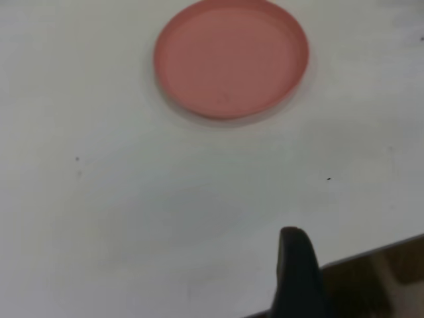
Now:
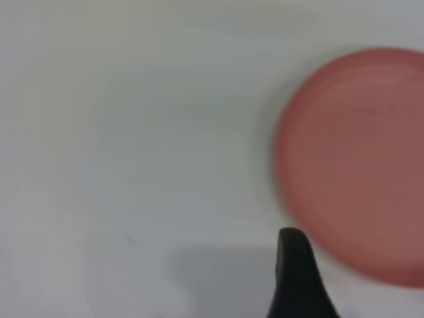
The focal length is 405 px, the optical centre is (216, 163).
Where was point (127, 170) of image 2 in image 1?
[63, 117]
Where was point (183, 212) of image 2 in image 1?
[110, 129]
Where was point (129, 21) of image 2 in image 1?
[38, 34]
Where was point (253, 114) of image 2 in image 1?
[139, 62]
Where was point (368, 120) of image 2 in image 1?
[210, 44]
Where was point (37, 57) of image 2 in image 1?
out of view
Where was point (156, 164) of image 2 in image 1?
[82, 108]
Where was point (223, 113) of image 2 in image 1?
[119, 66]
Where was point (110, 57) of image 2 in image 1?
[30, 57]
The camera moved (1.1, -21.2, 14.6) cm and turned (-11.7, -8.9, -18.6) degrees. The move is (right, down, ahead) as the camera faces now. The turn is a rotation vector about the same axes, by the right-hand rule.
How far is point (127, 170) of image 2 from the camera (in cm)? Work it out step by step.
Same point in image 1: (63, 117)
Lens distortion: small
Corrected for the turn = (63, 117) rotated by (11.7, 8.9, 18.6) degrees = (160, -3)
Disparity in y = -3 - 170 = -173 px
Pixels from centre = -3 - 163 = -166 px
Depth = (focal length × move down - pixels from centre × move ahead) / disparity = (405 × (-21.2) - (-166) × 14.6) / (-173) = (-8586 - (-2423.6)) / (-173) = -6162.4 / (-173) = 35.6 cm
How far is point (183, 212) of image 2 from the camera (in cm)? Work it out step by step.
Same point in image 1: (110, 129)
Lens distortion: small
Corrected for the turn = (110, 129) rotated by (11.7, 8.9, 18.6) degrees = (201, 23)
Disparity in y = 23 - 212 = -189 px
Pixels from centre = 23 - 163 = -140 px
Depth = (focal length × move down - pixels from centre × move ahead) / disparity = (405 × (-21.2) - (-140) × 14.6) / (-189) = (-8586 - (-2044)) / (-189) = -6542 / (-189) = 34.6 cm
